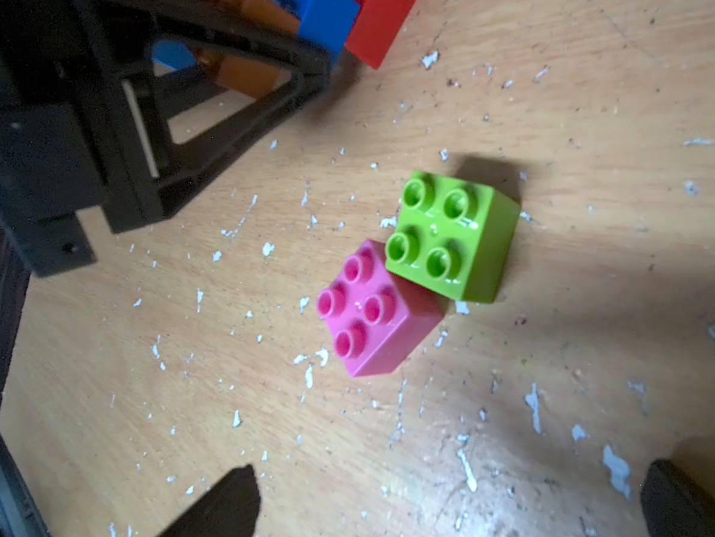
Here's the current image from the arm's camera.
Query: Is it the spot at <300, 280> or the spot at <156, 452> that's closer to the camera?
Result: Going with the spot at <300, 280>.
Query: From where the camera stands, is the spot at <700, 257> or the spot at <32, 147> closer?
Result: The spot at <700, 257> is nearer the lens.
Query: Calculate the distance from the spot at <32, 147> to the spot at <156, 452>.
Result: I'd say 20.5 cm.
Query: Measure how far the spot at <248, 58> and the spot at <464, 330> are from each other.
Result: About 11.1 cm, straight-line.
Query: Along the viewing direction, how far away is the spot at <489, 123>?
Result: I'd estimate 13.1 cm.
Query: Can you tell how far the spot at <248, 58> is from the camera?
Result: Somewhere near 14.3 cm.
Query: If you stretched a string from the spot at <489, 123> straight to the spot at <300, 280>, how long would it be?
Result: Around 10.6 cm, point to point.
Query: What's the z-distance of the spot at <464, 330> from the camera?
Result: The spot at <464, 330> sits about 12.8 cm away.
